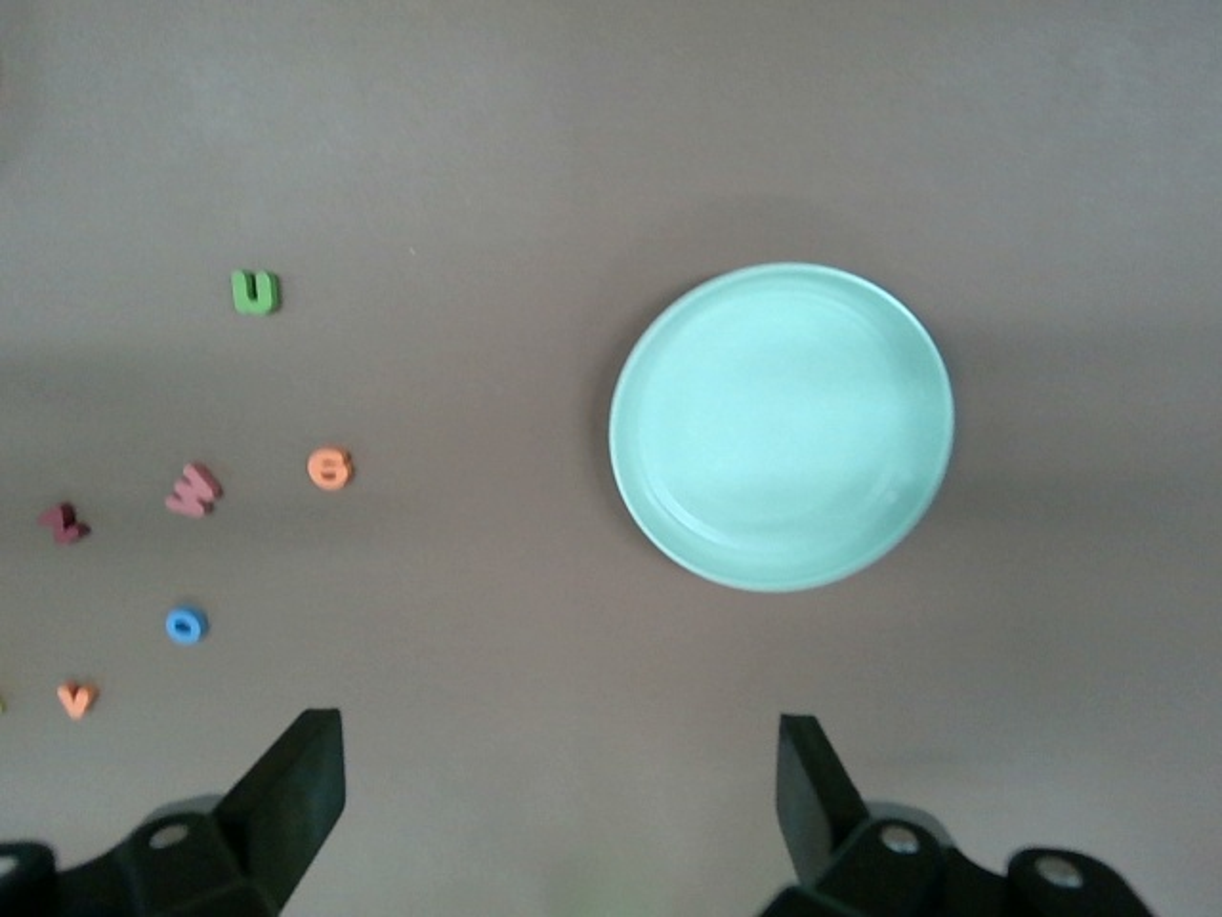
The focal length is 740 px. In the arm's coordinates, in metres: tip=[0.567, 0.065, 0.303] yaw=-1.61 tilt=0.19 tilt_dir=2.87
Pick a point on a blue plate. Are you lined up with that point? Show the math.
Blue plate: at (783, 409)
Spot straight below the gripper: (614, 420)
Error right in the image ≈ 0.102 m
Error up in the image ≈ 0.002 m
Image right, in the arm's axes = (cos(yaw), sin(yaw)) = (cos(-1.61), sin(-1.61)) = (-0.039, -0.999)
Image up, in the arm's axes = (-sin(yaw), cos(yaw)) = (0.999, -0.039)
Move = error right × image right + error up × image up = 0.102 × (-0.039, -0.999) + 0.002 × (0.999, -0.039) = (-0.002, -0.102) m
New position = tip + move = (0.567, 0.065) + (-0.002, -0.102) = (0.565, -0.037) m
Length of the move = √((-0.002)² + (-0.102)²) = 0.102 m
Lined up (within 0.02 m)? 0.102 ≥ 0.02, so no
